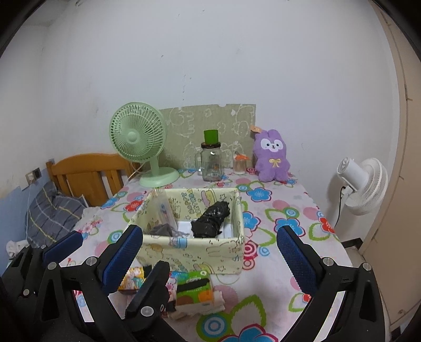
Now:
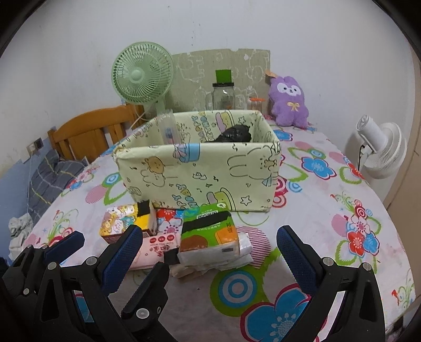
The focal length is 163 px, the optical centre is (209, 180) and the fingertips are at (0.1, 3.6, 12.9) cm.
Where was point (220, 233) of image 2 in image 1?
[201, 295]
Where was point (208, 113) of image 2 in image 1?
[195, 191]
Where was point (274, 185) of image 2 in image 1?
[241, 259]
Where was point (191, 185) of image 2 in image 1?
[182, 259]
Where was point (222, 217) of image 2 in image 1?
[203, 283]
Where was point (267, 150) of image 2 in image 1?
[233, 243]
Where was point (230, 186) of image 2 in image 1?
[209, 261]
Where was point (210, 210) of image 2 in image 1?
[196, 277]
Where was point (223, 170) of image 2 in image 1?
[204, 253]
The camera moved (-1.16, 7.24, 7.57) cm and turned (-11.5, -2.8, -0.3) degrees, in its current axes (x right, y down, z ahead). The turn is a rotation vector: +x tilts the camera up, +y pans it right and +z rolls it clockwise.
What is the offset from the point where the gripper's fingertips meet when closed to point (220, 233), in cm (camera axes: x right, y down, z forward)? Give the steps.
Match in image 1: (201, 295)
Lens distortion: too large to triangulate
Depth by eye ≈ 13.8 cm
Right of the camera ≈ 1.0 cm
Down from the camera ≈ 4.7 cm
From the fingertips = (right, down, depth) - fingertips = (1.0, 4.7, 13.8) - (0.1, 3.6, 12.9) = (0.9, 1.1, 0.9) cm
Is that point where the fingertips would close? maybe
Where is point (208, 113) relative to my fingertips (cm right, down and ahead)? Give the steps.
Match in image 1: (195, 191)
Lens distortion: too large to triangulate
Depth by eye ≈ 27.4 cm
Right of the camera ≈ -0.1 cm
Down from the camera ≈ -12.0 cm
From the fingertips = (right, down, depth) - fingertips = (-0.1, -12.0, 27.4) - (0.1, 3.6, 12.9) = (-0.2, -15.6, 14.5) cm
Is that point where the fingertips would close? no
